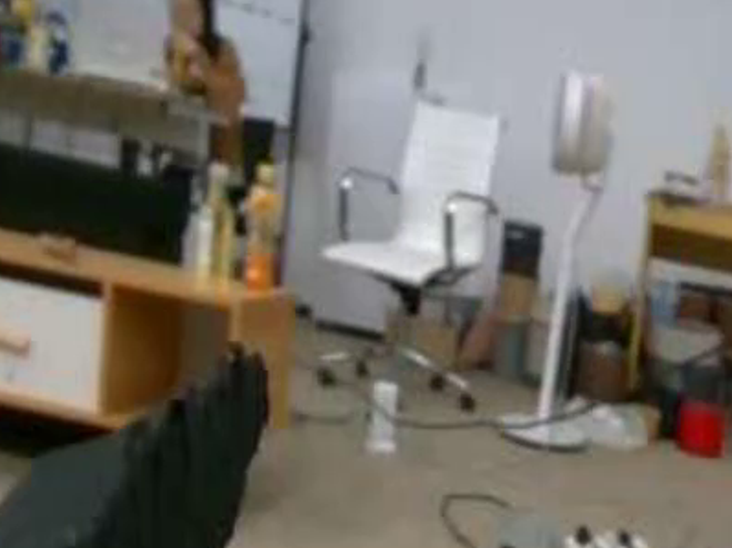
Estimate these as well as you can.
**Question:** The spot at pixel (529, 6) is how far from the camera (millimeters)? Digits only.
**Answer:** 4462

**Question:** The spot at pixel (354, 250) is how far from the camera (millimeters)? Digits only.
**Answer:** 3336

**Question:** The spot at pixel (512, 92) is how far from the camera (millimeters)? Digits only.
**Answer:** 4479

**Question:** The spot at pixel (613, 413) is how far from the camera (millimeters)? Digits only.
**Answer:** 3117

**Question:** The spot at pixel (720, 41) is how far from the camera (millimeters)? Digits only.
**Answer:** 4198

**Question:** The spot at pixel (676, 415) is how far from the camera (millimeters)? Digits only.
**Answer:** 3295

